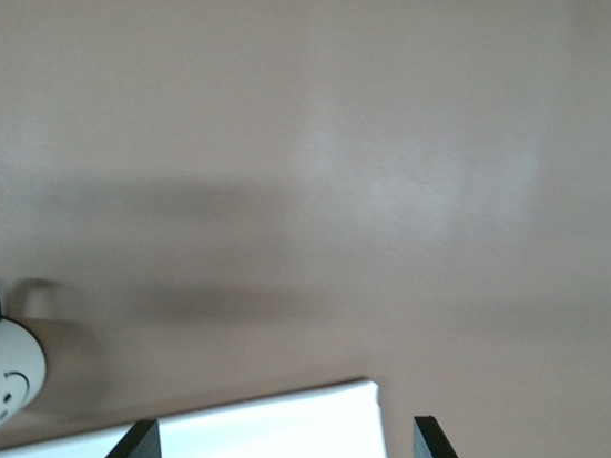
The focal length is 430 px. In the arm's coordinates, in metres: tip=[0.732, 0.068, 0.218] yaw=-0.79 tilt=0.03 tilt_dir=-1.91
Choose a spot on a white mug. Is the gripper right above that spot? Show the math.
White mug: at (1, 360)
Where the gripper would land: (298, 299)
Error right in the picture ≈ -0.229 m
Error up in the picture ≈ -0.032 m
Picture right, in the arm's axes = (cos(yaw), sin(yaw)) = (cos(-0.79), sin(-0.79)) = (0.704, -0.710)
Picture up, in the arm's axes = (-sin(yaw), cos(yaw)) = (0.710, 0.704)
Move = error right * picture right + error up * picture up = -0.229 * (0.704, -0.710) + (-0.032) * (0.710, 0.704) = (-0.184, 0.140) m
Target = tip + move = (0.732, 0.068) + (-0.184, 0.140) = (0.548, 0.208) m
Length of the move = sqrt((-0.184)^2 + 0.140^2) = 0.231 m
Lined up (within 0.02 m)? 0.231 >= 0.02, so no
